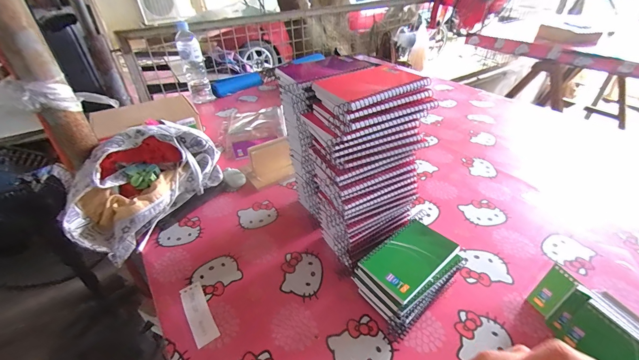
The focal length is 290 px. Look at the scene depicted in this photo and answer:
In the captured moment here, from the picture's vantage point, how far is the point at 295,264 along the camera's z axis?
0.506m

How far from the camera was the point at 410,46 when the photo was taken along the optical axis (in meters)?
1.739

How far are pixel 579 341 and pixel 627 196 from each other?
45.8 cm

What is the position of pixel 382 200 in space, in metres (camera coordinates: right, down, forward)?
(0.094, 0.030, 0.435)

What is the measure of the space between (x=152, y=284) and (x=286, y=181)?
13.01 inches

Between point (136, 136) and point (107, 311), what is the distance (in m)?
1.067

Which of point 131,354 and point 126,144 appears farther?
point 131,354

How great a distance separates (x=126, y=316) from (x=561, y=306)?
1.471m

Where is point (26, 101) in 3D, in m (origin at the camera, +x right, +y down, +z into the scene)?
(-0.512, -0.137, 0.511)

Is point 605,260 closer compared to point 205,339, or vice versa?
point 205,339

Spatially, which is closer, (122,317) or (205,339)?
(205,339)

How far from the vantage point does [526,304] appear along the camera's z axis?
435 millimetres

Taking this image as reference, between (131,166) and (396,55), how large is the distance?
4.677 ft

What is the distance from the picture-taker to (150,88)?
118.5cm

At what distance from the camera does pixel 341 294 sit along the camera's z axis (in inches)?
18.01

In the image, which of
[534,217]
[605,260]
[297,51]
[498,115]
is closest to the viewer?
[605,260]

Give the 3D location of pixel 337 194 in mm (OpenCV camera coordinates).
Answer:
(24, 20, 396)

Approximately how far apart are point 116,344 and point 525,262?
4.772 feet

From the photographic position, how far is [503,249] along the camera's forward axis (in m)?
0.515

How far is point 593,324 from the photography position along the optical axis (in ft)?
1.156

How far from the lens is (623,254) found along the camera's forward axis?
1.637ft

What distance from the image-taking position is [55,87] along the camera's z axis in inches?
20.25

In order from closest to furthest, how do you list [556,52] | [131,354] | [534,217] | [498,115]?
1. [534,217]
2. [498,115]
3. [131,354]
4. [556,52]
